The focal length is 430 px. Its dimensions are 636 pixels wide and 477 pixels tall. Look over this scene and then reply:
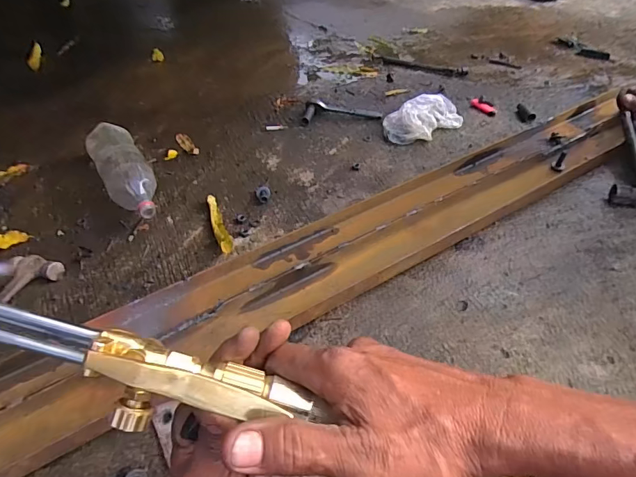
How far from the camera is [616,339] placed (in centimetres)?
64.1

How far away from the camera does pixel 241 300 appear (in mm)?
652

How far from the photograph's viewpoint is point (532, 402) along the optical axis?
0.21 m

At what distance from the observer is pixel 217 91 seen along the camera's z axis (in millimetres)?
1140

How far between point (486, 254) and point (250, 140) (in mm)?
562

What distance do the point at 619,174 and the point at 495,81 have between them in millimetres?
415

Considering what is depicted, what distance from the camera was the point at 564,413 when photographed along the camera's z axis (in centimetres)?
20.0

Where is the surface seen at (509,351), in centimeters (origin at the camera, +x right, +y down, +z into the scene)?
(27.8, 16.5, 63.0)

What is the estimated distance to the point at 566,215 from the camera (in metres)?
0.81

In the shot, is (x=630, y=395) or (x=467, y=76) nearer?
(x=630, y=395)

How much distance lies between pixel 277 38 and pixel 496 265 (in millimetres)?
1054

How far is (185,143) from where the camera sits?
0.98m

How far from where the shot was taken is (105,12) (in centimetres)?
156.2

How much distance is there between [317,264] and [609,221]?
1.801ft

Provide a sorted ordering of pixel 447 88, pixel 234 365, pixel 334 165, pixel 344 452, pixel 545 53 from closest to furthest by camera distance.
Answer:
pixel 344 452, pixel 234 365, pixel 334 165, pixel 447 88, pixel 545 53

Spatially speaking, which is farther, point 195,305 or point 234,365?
point 195,305

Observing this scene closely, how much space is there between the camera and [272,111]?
1075 millimetres

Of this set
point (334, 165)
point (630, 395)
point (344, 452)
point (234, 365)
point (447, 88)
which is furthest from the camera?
point (447, 88)

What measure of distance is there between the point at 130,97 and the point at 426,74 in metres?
0.80

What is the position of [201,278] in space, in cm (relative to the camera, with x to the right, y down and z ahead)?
(-18.3, 6.3, 67.8)

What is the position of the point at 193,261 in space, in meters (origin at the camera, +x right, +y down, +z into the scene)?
(-0.217, 0.039, 0.752)

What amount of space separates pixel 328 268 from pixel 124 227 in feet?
1.28

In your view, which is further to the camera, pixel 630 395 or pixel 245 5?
pixel 245 5
